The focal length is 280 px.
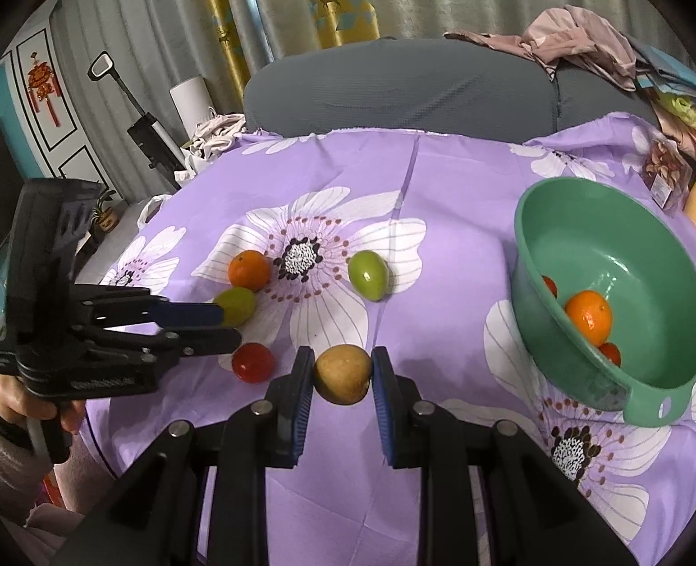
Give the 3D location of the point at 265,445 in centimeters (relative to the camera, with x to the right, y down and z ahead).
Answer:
(-2.3, 4.6, 6.6)

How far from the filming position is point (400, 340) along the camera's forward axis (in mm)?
198

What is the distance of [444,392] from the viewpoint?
152 mm

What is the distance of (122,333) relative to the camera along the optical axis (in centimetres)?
11.4

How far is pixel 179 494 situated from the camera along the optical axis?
0.041m

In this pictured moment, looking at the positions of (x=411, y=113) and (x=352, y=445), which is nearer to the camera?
(x=352, y=445)

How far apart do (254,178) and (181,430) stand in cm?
45.4

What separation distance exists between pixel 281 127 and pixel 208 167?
207 millimetres

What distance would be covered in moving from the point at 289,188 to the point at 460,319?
11.93 inches

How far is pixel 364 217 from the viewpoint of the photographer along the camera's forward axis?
0.867 feet

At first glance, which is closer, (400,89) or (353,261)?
(353,261)

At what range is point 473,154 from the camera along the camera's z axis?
370mm

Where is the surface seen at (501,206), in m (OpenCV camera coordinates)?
(0.174, -0.087, 0.272)

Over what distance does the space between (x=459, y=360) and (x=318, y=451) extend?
4.20 inches

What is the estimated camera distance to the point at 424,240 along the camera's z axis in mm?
234

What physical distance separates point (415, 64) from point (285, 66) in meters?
0.340

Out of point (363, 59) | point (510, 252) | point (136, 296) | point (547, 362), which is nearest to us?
point (547, 362)

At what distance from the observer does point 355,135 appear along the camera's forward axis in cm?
48.7

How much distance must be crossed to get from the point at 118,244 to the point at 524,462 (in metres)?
2.103

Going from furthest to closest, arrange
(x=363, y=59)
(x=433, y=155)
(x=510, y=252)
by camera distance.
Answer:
(x=363, y=59) → (x=433, y=155) → (x=510, y=252)

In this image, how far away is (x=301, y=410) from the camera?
0.268 feet

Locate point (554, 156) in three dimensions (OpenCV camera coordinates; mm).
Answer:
(336, -206, 321)

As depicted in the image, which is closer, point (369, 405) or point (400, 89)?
point (369, 405)
